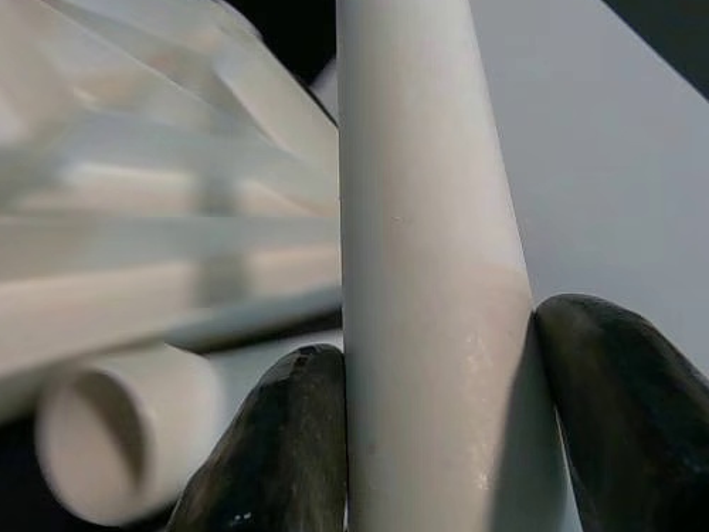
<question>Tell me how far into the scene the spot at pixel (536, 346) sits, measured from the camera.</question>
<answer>3.5 inches.</answer>
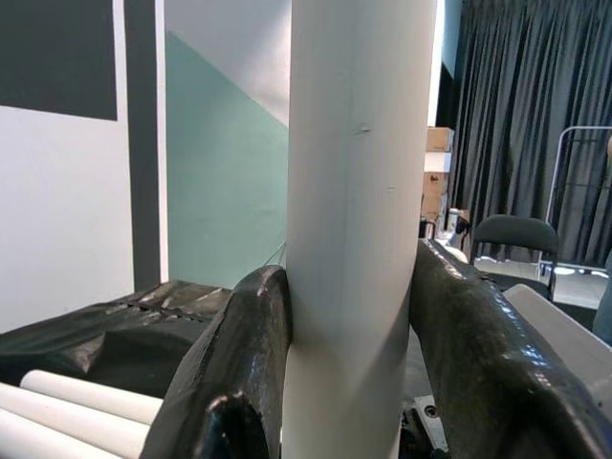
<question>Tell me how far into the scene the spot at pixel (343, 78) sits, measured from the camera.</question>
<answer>3.0 inches.</answer>
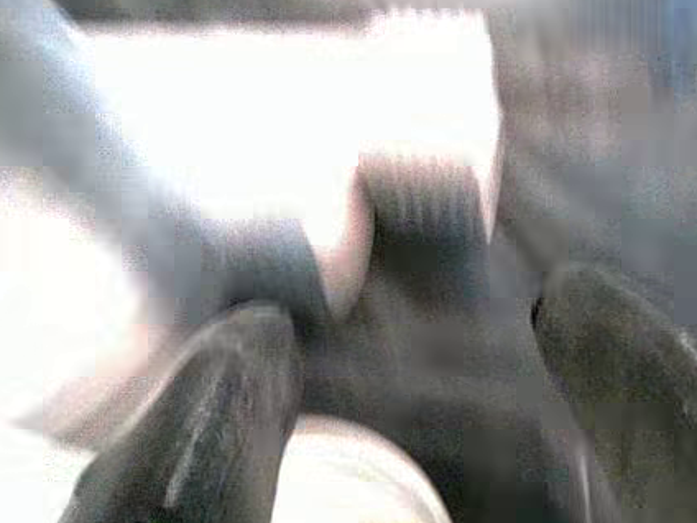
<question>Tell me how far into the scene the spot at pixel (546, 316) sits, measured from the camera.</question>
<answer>4.0 inches.</answer>
